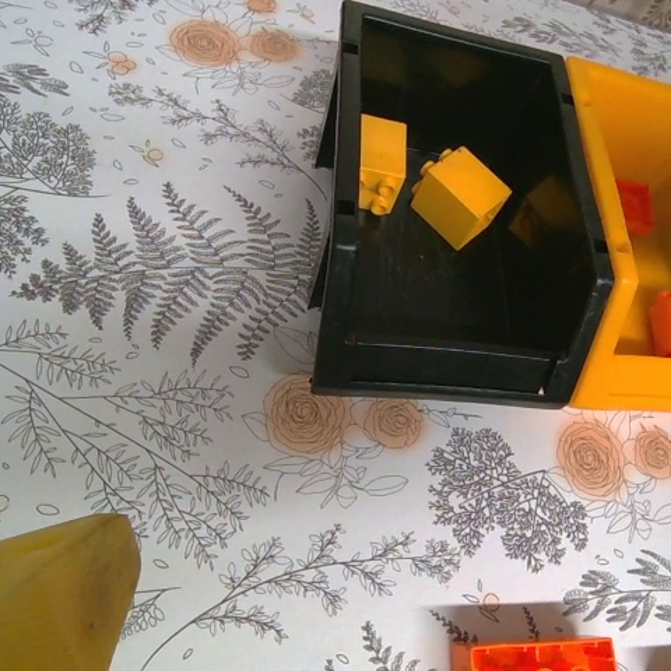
### Compared with panning right, does panning the camera left carry less or more chance of the black bin at <492, 320> blocking the middle of the view? Answer in JSON.
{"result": "less"}

### If the photo were rotated 360 degrees, which side would the yellow-orange lego at <457, 195> end up on, right or left? Answer in JSON.
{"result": "right"}

### If you were aiming the camera, would you swing it left or right to put the black bin at <492, 320> dead centre? Answer in JSON.
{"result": "right"}

